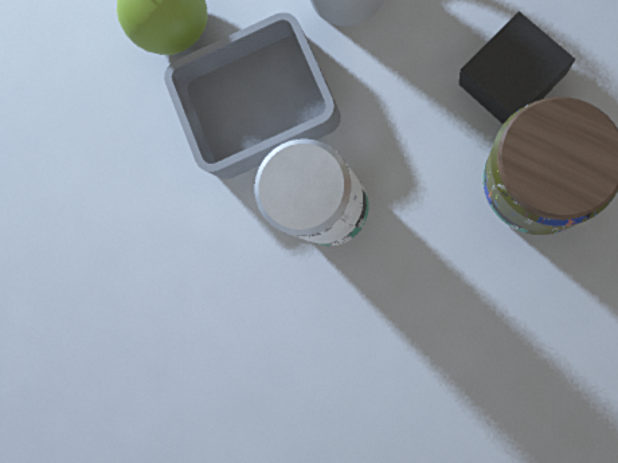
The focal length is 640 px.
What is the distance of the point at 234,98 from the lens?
57.0cm

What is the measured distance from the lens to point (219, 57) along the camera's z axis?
0.555 m

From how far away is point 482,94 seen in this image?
1.643ft

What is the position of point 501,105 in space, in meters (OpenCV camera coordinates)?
(0.150, -0.098, 0.487)

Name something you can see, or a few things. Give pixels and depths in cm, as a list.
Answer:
- box (515,69): 48.7 cm
- can (311,193): 42.7 cm

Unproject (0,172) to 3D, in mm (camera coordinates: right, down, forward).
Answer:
(-282, -55, 611)

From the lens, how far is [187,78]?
571 mm

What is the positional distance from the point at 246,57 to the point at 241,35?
36 mm

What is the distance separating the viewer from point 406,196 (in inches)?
21.11

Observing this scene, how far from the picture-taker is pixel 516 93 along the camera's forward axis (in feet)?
1.591

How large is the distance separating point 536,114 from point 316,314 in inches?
9.55

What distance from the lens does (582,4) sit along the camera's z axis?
1.704 feet

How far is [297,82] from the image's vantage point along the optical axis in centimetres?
56.0
